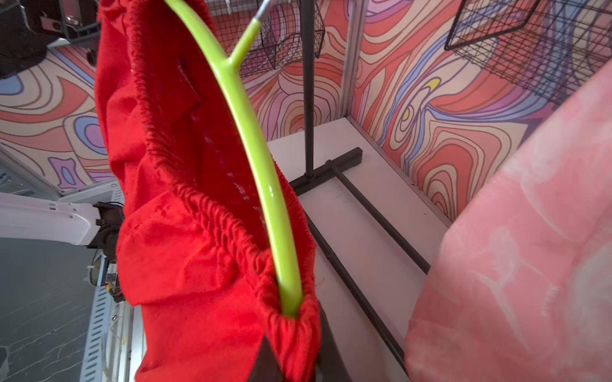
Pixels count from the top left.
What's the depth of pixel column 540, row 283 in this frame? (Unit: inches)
About 6.8 in.
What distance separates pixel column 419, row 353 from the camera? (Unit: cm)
17.7 cm, roughly.
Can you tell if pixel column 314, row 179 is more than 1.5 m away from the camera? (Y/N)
N.
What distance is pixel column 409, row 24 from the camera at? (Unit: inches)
Somewhere near 21.0 in.
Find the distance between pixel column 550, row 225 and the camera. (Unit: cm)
The depth is 17.7 cm.
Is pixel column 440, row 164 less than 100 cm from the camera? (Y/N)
Y.
